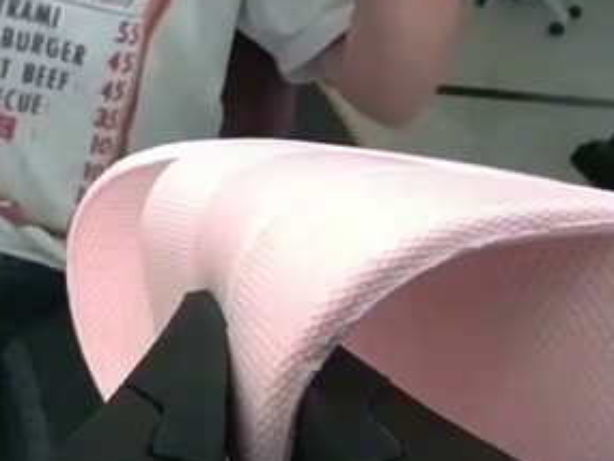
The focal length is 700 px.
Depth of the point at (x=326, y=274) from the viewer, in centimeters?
8 cm.
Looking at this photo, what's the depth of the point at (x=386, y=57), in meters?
0.50 m.
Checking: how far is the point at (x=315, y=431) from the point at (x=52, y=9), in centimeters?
53 cm.
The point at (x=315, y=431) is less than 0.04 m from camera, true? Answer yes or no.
No.
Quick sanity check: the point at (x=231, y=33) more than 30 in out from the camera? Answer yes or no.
No.
